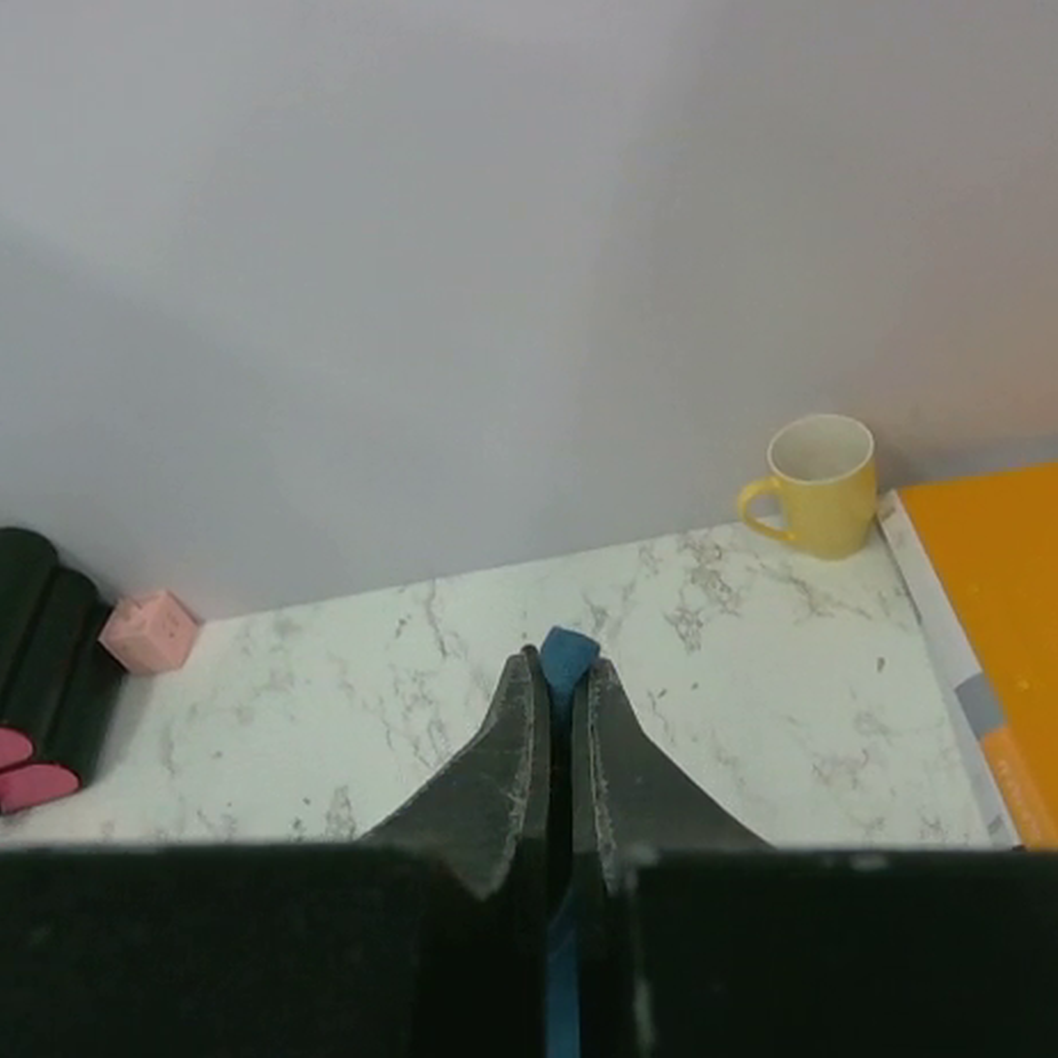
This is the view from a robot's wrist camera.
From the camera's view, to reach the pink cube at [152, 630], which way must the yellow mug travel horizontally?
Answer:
left
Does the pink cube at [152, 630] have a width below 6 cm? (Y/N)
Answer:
N
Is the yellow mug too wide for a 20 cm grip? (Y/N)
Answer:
N
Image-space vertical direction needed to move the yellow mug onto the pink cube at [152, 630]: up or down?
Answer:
down
